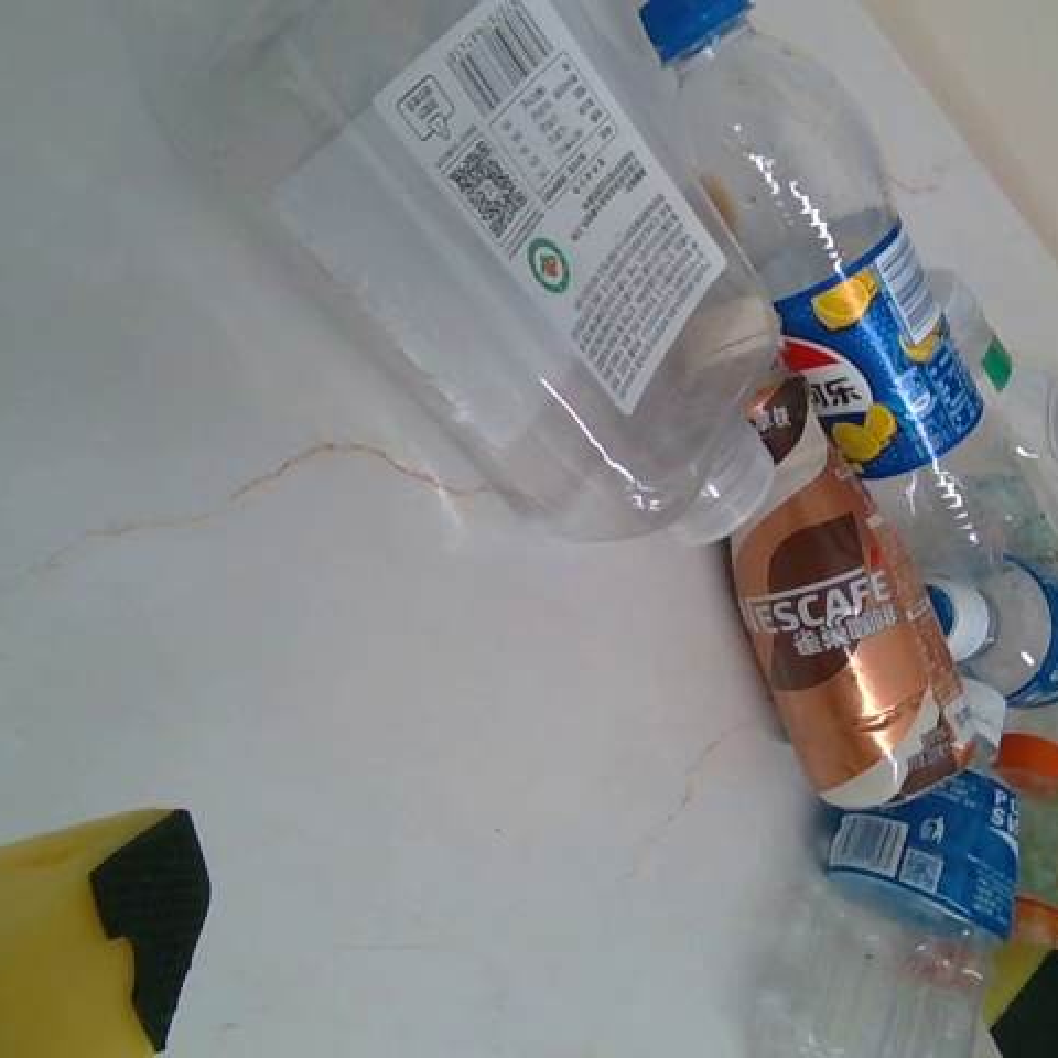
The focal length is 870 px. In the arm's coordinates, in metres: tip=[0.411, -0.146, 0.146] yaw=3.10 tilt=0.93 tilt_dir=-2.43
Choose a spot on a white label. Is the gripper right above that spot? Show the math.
White label: at (549, 287)
Where the gripper would land: (218, 749)
Error right in the image ≈ 0.047 m
Error up in the image ≈ 0.099 m
Image right, in the arm's axes = (cos(yaw), sin(yaw)) = (cos(3.10), sin(3.10)) = (-0.999, 0.042)
Image up, in the arm's axes = (-sin(yaw), cos(yaw)) = (-0.042, -0.999)
Move = error right × image right + error up × image up = 0.047 × (-0.999, 0.042) + 0.099 × (-0.042, -0.999) = (-0.051, -0.097) m
Target = tip + move = (0.411, -0.146) + (-0.051, -0.097) = (0.360, -0.243) m
Length of the move = √((-0.051)² + (-0.097)²) = 0.110 m
Lined up (within 0.02 m)? 0.110 ≥ 0.02, so no
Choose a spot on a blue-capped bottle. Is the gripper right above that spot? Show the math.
Blue-capped bottle: at (838, 331)
Where the gripper would land: (218, 749)
Error right in the image ≈ 0.170 m
Error up in the image ≈ 0.120 m
Image right, in the arm's axes = (cos(yaw), sin(yaw)) = (cos(3.10), sin(3.10)) = (-0.999, 0.042)
Image up, in the arm's axes = (-sin(yaw), cos(yaw)) = (-0.042, -0.999)
Move = error right × image right + error up × image up = 0.170 × (-0.999, 0.042) + 0.120 × (-0.042, -0.999) = (-0.175, -0.113) m
Target = tip + move = (0.411, -0.146) + (-0.175, -0.113) = (0.236, -0.259) m
Length of the move = √((-0.175)² + (-0.113)²) = 0.208 m
Lined up (within 0.02 m)? 0.208 ≥ 0.02, so no
